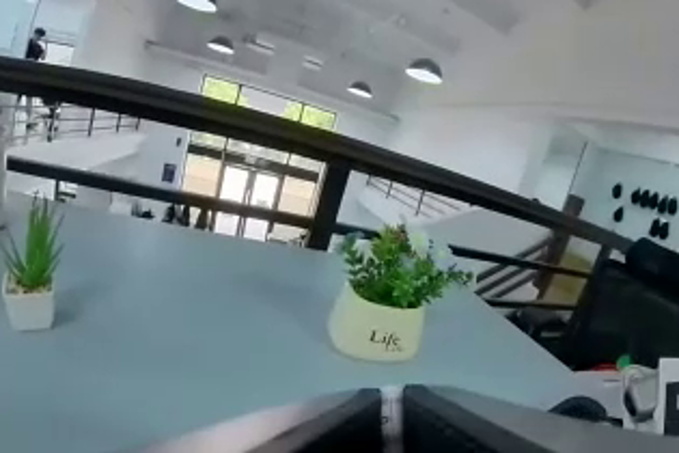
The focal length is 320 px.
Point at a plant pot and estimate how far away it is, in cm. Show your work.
Pixel: (367, 331)
Endpoints: (330, 315), (419, 341)
Apparent size = √((419 − 330)² + (341 − 315)²) = 93 px
Physical size ≈ 11.9 cm
Distance = focal length × physical size ÷ apparent size = 320 × 11.9 ÷ 93 = 40.9 cm
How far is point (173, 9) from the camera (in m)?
4.181
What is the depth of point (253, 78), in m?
5.477
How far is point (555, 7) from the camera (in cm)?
345.4
